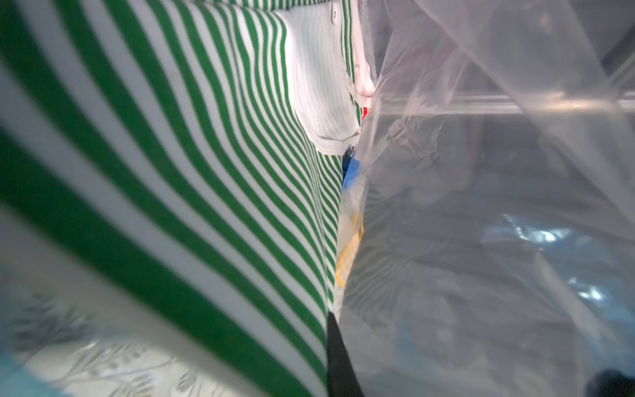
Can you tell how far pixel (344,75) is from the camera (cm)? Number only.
21.9
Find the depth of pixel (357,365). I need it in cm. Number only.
34.9
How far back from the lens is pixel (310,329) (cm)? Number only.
8.8
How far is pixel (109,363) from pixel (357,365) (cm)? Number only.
35.1
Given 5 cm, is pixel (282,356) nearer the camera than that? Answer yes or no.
no
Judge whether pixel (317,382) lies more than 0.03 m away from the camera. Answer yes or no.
yes
